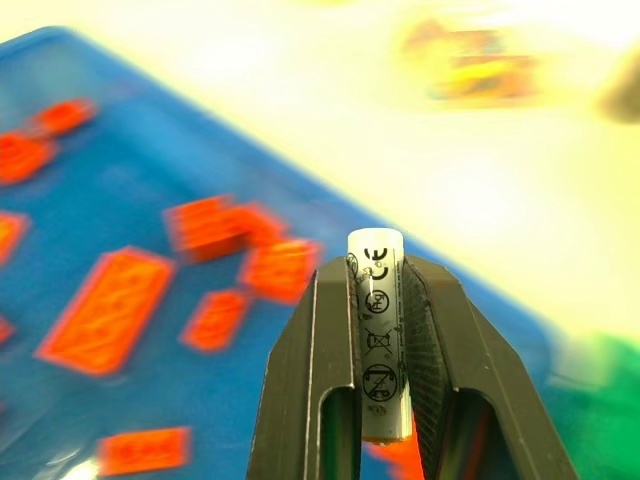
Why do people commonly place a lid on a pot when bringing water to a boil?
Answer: A lid traps heat, which helps the water boil sooner.
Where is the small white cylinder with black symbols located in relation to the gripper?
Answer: Between the gripper's two jaws
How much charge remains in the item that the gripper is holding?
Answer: The remaining charge cannot be determined from the photo.
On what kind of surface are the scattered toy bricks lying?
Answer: A blue tray
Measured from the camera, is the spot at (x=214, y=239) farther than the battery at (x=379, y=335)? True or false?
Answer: true
